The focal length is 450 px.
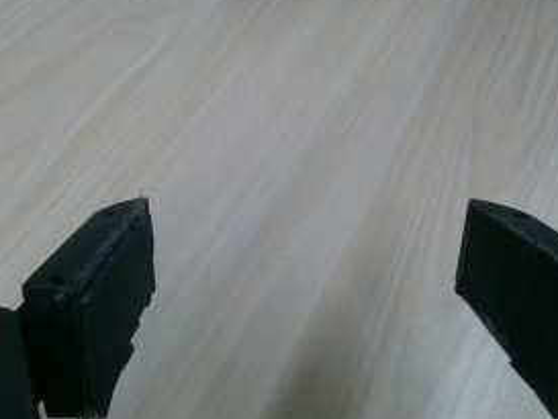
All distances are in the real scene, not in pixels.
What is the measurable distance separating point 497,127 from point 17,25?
23.1 centimetres

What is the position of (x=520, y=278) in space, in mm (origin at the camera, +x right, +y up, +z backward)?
(42, -12, -79)

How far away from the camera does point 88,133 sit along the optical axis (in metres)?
0.181

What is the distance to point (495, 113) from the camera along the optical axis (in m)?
0.191

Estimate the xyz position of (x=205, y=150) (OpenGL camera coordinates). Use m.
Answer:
(-0.030, 0.024, -0.178)

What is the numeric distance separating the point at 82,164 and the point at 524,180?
173 mm

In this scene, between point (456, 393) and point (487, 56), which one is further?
point (487, 56)

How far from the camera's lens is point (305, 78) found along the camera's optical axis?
19.9 centimetres

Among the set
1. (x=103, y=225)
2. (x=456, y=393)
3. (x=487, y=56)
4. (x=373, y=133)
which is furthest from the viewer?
(x=487, y=56)

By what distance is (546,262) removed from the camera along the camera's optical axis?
7.3cm

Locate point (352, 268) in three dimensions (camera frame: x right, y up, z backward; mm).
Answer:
(25, -20, -154)

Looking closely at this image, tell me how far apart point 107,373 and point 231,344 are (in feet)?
0.227

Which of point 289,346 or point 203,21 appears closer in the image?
point 289,346

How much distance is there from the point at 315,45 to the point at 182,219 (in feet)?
0.356

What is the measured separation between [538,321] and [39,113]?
0.634 ft

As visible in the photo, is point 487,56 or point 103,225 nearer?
point 103,225

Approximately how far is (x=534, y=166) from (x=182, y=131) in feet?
0.466

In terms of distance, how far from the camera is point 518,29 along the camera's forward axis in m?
0.218

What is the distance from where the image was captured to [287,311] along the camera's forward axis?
0.481ft

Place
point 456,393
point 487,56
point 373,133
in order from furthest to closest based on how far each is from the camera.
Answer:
1. point 487,56
2. point 373,133
3. point 456,393

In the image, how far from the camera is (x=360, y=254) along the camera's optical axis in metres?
0.157

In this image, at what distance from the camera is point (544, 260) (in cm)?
7.3

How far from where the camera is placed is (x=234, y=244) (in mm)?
158
